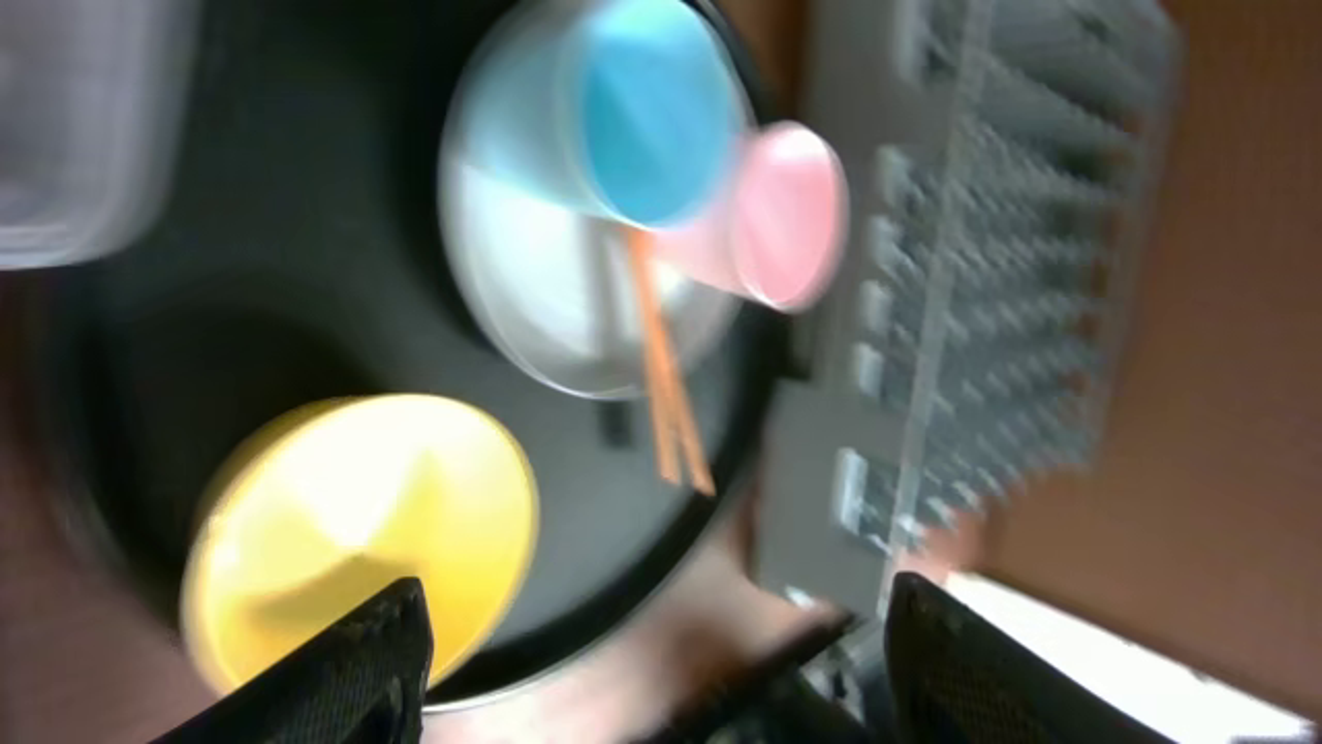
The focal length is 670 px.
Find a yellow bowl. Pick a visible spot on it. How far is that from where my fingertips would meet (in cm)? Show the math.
Where the fingertips would meet: at (655, 610), depth ≈ 9.5 cm
Yellow bowl: at (374, 492), depth ≈ 27.6 cm
Forward = object depth − fingertip depth = 27.6 − 9.5 = 18.1 cm
Right of the fingertips ≈ -11.8 cm
Down from the fingertips ≈ 1.6 cm
Straight-line distance = √(forward² + right² + down²) = √(18.1² + (-11.8)² + 1.6²) = 21.7 cm
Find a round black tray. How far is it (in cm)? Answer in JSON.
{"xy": [277, 306], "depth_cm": 24.0}
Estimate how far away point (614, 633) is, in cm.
37.9
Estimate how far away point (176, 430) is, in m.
0.23
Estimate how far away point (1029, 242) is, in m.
0.59
